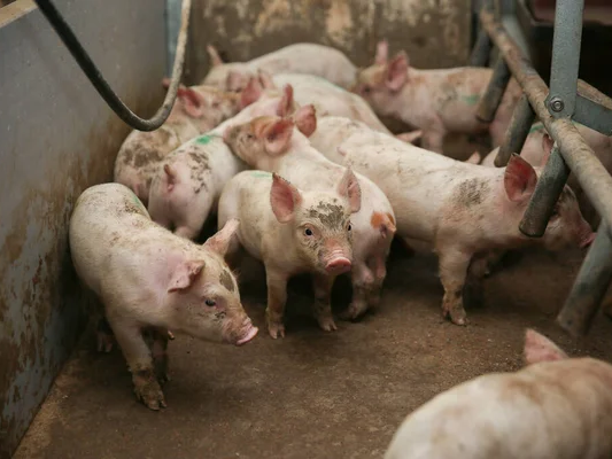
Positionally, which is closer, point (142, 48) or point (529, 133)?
point (529, 133)

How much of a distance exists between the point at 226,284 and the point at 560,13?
167 centimetres

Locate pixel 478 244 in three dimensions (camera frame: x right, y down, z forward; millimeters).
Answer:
(804, 72, 4023)

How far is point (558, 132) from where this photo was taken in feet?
10.6

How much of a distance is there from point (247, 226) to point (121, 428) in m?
1.17

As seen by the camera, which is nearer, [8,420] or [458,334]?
[8,420]

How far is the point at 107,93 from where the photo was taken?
121 inches

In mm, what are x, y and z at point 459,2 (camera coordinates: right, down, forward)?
(1174, -1730, 6577)

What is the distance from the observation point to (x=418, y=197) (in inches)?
166

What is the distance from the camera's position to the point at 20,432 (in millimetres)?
3233

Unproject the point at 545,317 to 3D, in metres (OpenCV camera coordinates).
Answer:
(1.19, 0.44, 4.27)

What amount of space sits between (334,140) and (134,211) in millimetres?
1522

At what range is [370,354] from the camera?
3.92 m

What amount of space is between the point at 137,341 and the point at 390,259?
1.94 metres

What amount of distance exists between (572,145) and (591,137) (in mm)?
1421

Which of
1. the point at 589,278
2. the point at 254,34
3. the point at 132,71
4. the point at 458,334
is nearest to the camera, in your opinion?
the point at 589,278

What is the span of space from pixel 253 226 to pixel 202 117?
152 cm

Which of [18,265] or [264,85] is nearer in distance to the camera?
[18,265]

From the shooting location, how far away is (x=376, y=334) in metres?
4.11

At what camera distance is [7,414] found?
10.2 ft

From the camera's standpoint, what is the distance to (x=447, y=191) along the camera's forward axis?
4.12 meters

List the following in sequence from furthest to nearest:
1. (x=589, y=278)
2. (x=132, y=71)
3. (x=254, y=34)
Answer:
1. (x=254, y=34)
2. (x=132, y=71)
3. (x=589, y=278)

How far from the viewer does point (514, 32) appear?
552 centimetres
